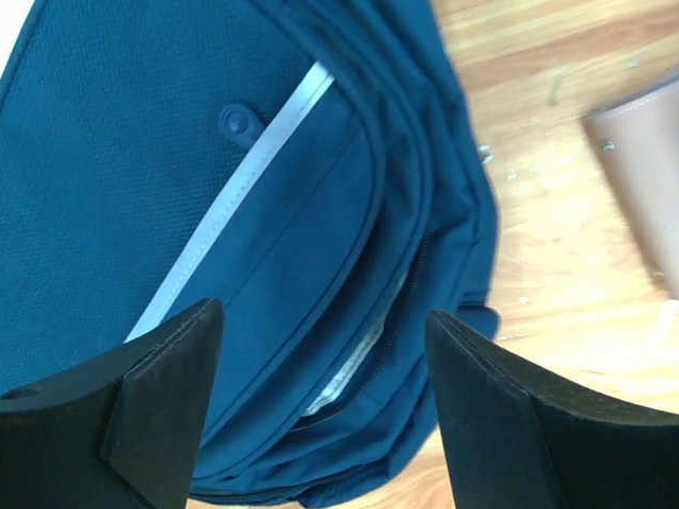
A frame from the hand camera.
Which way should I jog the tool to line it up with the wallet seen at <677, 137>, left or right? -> Looks like right.
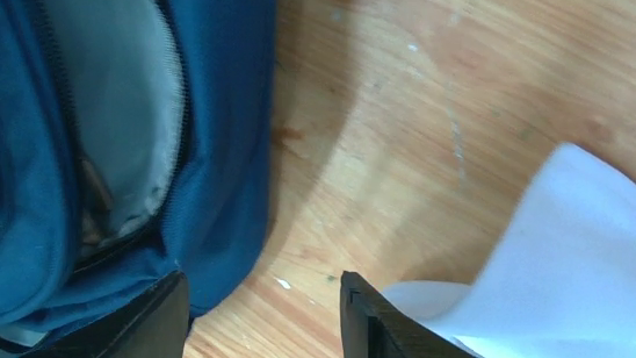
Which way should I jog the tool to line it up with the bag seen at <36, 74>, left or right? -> Looks like left.
